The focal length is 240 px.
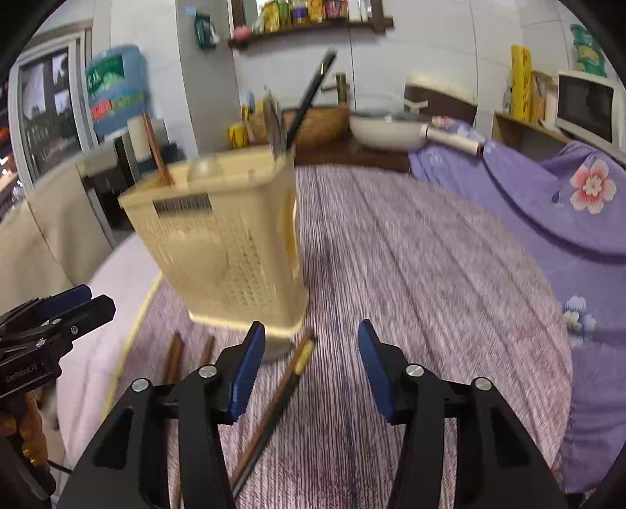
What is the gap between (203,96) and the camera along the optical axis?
0.754 metres

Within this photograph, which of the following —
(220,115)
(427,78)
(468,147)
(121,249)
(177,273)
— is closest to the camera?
(177,273)

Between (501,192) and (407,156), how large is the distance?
310 millimetres

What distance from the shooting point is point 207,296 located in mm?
207

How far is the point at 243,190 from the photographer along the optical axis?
0.124 m

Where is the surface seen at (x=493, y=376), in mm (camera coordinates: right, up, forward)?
(163, -102, 154)

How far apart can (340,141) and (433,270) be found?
0.703 metres

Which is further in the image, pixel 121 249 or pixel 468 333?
pixel 121 249

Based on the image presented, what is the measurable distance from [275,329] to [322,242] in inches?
6.03

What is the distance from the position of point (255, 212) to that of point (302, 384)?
0.462 feet

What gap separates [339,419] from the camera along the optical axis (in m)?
0.156

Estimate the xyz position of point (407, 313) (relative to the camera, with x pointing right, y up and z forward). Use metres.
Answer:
(0.095, -0.050, 0.226)

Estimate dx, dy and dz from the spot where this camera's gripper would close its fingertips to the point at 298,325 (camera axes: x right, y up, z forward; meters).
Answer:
(-0.015, -0.023, 0.098)

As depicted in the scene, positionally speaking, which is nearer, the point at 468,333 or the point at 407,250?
the point at 468,333

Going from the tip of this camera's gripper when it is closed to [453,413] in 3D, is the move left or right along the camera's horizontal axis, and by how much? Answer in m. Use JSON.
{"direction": "right", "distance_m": 0.047}

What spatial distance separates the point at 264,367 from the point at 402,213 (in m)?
0.314

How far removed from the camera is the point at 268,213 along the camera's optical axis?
0.139 metres

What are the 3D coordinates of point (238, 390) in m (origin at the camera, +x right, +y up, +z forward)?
(-0.025, -0.043, 0.070)

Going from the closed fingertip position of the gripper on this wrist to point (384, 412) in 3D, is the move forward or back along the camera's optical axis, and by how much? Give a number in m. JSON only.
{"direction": "back", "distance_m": 0.062}

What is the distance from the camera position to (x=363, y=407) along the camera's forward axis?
6.35 inches

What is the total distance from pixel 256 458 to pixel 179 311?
0.193 m

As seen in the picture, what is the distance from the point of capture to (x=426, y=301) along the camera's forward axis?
0.235 metres

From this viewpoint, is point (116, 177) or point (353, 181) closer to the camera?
point (353, 181)

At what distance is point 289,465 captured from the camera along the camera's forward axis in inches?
5.09

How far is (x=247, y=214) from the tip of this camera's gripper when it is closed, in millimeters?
77

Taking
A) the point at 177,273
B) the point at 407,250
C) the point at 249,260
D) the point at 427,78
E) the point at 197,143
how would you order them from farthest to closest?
the point at 197,143 > the point at 427,78 > the point at 407,250 > the point at 177,273 > the point at 249,260

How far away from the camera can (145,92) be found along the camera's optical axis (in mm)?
635
